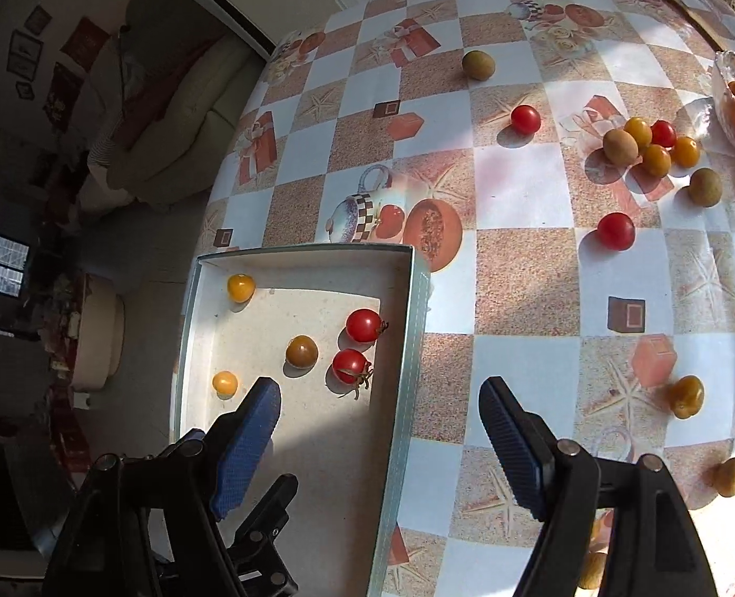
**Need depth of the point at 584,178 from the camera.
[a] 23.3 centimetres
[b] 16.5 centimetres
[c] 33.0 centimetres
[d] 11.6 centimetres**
b

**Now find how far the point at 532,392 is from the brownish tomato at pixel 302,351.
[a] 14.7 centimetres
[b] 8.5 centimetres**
a

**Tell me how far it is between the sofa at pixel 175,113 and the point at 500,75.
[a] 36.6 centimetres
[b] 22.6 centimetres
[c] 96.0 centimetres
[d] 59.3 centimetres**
c

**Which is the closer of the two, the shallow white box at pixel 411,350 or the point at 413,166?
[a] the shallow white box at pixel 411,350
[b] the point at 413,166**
a

